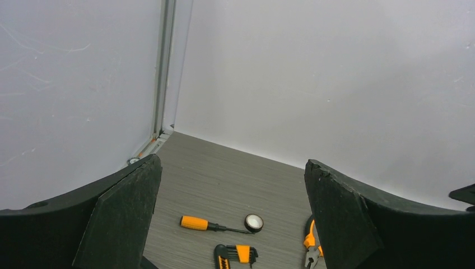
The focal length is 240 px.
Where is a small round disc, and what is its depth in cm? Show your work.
Location: (252, 221)
Edges: (244, 223), (263, 223)
Span in the image = 263 - 244 = 19 px
Physical span ≈ 4.3 cm
Distance from the camera = focal length × physical span / span in the image = 240 × 4.3 / 19 = 54.3 cm
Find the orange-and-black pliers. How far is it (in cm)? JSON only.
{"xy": [313, 249], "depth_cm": 50.6}
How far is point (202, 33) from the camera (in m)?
0.66
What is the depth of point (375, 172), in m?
0.78
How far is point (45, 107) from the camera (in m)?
0.35
